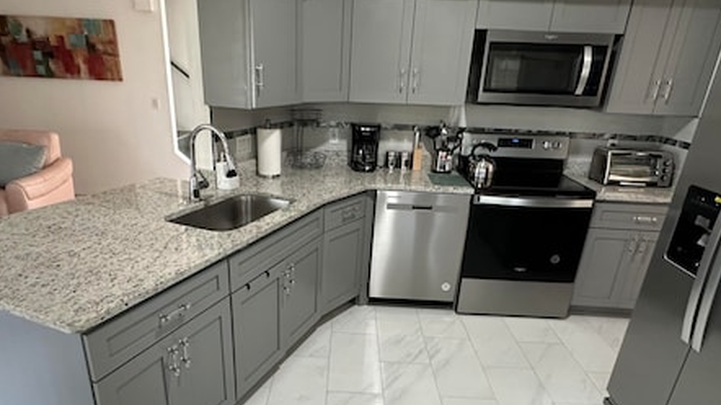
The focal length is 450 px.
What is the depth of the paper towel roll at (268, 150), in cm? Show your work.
Endpoints: (268, 127), (269, 178)
Physical size ≈ 32.1 cm
Size in pixels = sqrt((269 - 268)^2 + (178 - 127)^2) = 51 px
Depth = focal length * physical size / size in pixels = 450 * 32.1 / 51 = 283.2 cm
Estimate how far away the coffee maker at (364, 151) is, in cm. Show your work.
Endpoints: (365, 124), (362, 172)
Physical size ≈ 34.1 cm
Size in pixels = sqrt((365 - 362)^2 + (172 - 124)^2) = 48 px
Depth = focal length * physical size / size in pixels = 450 * 34.1 / 48 = 319.7 cm
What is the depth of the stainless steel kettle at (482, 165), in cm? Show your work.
Endpoints: (484, 140), (479, 189)
Physical size ≈ 31.6 cm
Size in pixels = sqrt((484 - 479)^2 + (189 - 140)^2) = 49 px
Depth = focal length * physical size / size in pixels = 450 * 31.6 / 49 = 290.2 cm
